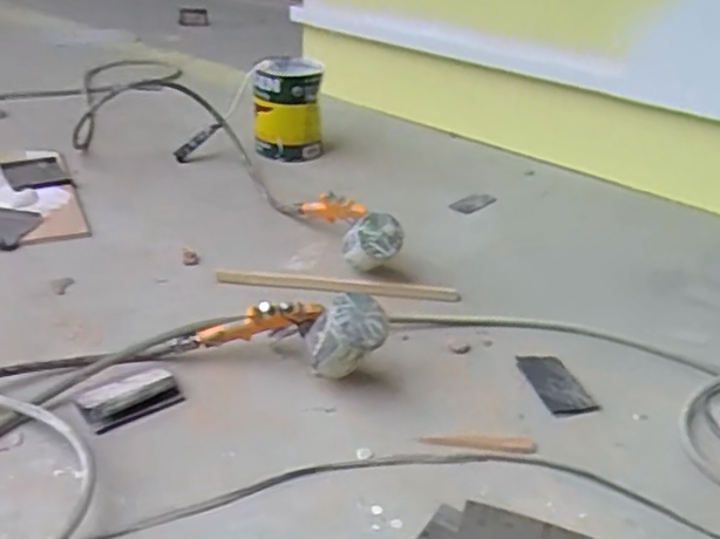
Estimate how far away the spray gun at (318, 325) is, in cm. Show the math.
Opposite edges: (176, 350), (389, 327)
Real size: about 27.6 cm
Size in the image = sqrt((389 - 176)^2 + (350 - 327)^2) = 214 px
Focal length: about 690 px
Distance = focal length * real size / size in the image = 690 * 27.6 / 214 = 89.0 cm
